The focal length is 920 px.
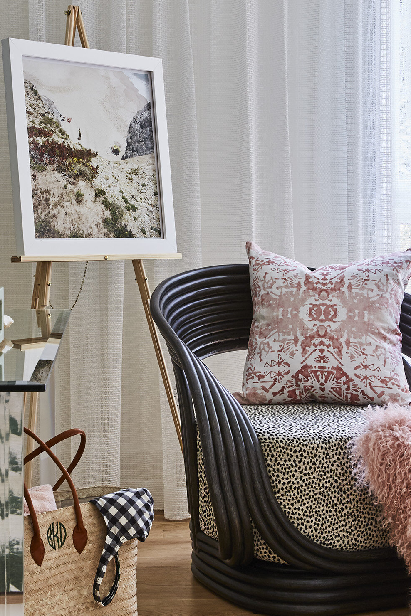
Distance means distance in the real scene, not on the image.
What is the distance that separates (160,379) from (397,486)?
4.17 feet

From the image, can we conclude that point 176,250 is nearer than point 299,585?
No

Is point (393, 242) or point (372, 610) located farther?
point (393, 242)

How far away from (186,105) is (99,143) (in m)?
0.49

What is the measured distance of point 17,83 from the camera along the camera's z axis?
265cm

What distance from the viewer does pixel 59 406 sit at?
3223 mm

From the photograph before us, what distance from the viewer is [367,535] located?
7.90 ft

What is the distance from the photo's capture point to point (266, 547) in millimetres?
2406

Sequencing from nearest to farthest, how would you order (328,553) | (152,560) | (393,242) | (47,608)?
1. (47,608)
2. (328,553)
3. (152,560)
4. (393,242)

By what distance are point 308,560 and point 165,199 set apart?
120 cm

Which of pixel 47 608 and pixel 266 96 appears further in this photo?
pixel 266 96

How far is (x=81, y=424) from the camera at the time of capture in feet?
10.4

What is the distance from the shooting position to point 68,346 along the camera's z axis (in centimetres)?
320

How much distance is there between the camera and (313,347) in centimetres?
265

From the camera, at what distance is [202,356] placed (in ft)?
9.09

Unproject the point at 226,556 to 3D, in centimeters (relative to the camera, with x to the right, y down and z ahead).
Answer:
(5, 64, 238)

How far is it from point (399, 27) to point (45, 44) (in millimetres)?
1306

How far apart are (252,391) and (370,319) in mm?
395

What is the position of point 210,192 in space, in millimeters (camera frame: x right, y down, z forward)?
(15, -405, 3264)

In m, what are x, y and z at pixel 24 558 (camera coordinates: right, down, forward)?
(-0.34, 0.47, 1.70)

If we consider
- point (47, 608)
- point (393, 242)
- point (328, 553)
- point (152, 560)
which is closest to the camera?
point (47, 608)

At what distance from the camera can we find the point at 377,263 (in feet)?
9.12

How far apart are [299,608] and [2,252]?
5.23 ft
